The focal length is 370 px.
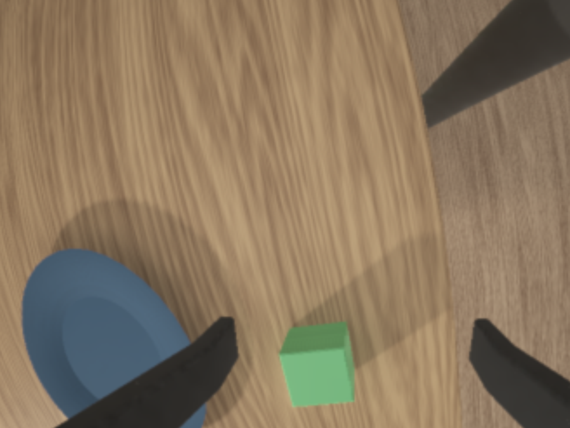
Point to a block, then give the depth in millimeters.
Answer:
(318, 364), 191 millimeters

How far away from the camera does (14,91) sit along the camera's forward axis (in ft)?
0.83

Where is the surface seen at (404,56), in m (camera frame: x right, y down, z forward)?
(0.066, -0.093, 0.196)

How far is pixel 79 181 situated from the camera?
0.812ft

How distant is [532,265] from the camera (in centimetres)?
100.8

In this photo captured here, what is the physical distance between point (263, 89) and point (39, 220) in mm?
206

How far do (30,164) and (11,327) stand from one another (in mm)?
160

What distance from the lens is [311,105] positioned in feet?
0.69

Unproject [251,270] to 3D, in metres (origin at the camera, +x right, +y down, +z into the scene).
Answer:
(-0.021, 0.035, 0.230)

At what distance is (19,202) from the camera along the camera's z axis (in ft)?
0.86

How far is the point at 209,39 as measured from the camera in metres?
0.22

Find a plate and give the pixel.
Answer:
[98,333]

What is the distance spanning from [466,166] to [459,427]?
3.129ft

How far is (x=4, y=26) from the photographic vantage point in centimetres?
25.1

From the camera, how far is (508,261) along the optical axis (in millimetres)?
1024
